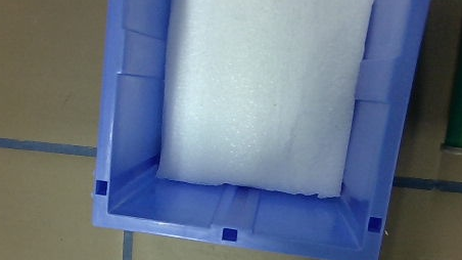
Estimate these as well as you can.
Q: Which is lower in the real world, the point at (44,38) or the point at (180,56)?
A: Of the point at (44,38) and the point at (180,56), the point at (44,38) is lower.
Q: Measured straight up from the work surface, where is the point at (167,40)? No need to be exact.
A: The point at (167,40) is 3 cm above the work surface.
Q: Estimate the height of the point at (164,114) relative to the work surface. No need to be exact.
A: Measured up from the work surface, the point at (164,114) is at 3 cm.
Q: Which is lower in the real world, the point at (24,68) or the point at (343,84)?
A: The one that's lower is the point at (24,68).
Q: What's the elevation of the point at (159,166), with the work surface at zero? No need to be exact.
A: The point at (159,166) is 3 cm above the work surface.
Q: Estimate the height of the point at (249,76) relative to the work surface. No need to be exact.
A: The point at (249,76) is 3 cm above the work surface.
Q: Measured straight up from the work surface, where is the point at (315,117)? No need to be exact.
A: Relative to the work surface, the height of the point at (315,117) is 3 cm.
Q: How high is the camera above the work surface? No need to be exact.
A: The camera is 45 cm above the work surface.
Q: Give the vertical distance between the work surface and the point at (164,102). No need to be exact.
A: Relative to the work surface, the height of the point at (164,102) is 3 cm.
